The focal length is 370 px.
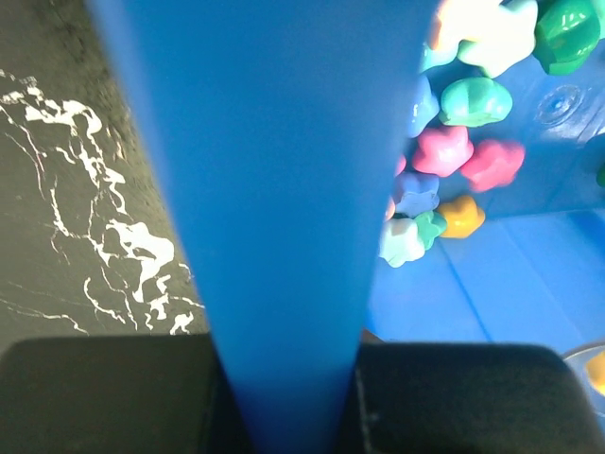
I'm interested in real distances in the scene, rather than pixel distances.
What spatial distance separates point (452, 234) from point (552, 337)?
0.186 ft

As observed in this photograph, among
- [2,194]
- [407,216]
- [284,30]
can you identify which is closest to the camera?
[284,30]

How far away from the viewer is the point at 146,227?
8.23 inches

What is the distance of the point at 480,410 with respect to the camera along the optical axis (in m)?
0.034

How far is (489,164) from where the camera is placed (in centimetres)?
14.9

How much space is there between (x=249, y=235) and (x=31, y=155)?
0.638ft

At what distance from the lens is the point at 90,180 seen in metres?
0.189

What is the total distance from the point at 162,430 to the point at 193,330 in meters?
0.235

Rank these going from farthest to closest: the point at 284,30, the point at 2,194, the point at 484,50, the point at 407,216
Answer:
the point at 2,194 → the point at 407,216 → the point at 484,50 → the point at 284,30

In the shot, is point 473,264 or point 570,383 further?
point 473,264

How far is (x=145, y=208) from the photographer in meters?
0.203

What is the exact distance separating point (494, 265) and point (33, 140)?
0.224 meters

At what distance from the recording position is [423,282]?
15.9cm

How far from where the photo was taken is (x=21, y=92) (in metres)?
0.163

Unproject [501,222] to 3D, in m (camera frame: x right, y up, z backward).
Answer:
(0.097, 0.004, -0.181)

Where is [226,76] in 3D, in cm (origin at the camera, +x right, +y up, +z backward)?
(-0.6, 1.2, -2.8)

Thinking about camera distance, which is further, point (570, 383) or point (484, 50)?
point (484, 50)

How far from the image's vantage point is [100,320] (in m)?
0.235

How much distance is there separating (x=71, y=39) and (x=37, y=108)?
0.118 feet

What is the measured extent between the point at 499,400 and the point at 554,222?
184 mm

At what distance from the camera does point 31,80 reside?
16.2 centimetres

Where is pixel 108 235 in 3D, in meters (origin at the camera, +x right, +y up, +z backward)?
(-0.110, -0.003, -0.207)

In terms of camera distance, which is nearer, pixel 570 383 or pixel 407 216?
pixel 570 383
